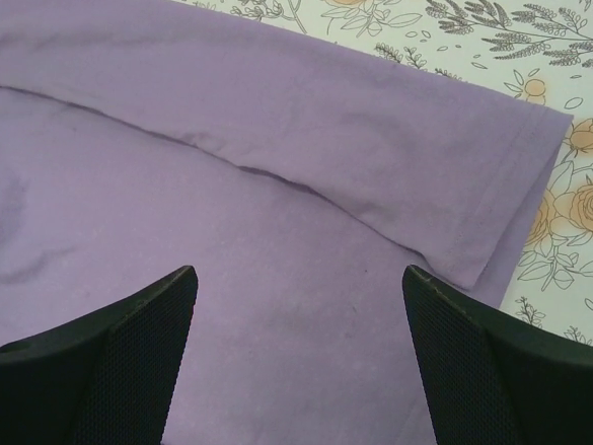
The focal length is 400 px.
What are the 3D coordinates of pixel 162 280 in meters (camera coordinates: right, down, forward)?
(-0.043, 0.018, 0.128)

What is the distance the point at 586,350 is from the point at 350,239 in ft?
0.53

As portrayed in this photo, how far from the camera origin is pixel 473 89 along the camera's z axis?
223 mm

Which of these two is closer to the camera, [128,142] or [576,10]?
[576,10]

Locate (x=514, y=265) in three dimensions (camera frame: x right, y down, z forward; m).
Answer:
(0.115, 0.022, 0.207)

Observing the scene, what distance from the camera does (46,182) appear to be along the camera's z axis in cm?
29.5

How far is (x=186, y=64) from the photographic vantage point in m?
0.28

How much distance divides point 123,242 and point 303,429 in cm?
16.6

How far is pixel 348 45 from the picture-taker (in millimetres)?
254

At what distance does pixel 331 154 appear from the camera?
0.24 m

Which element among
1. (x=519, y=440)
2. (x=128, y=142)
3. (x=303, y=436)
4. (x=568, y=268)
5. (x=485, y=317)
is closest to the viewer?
(x=519, y=440)

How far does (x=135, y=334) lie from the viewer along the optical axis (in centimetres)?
9.6

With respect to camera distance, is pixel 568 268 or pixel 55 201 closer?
pixel 568 268

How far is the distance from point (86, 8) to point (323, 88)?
21.1 cm

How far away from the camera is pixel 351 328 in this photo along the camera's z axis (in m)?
0.22

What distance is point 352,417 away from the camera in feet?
0.71

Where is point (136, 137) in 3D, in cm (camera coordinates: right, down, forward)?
(-11.3, -6.0, 28.1)

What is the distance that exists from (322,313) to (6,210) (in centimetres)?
25.2

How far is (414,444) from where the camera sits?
0.677 ft

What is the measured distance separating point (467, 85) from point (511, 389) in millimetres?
197

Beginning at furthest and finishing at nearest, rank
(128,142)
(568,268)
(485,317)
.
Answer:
(128,142) → (568,268) → (485,317)

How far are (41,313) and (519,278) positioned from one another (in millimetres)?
307

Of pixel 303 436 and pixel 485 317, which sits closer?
pixel 485 317
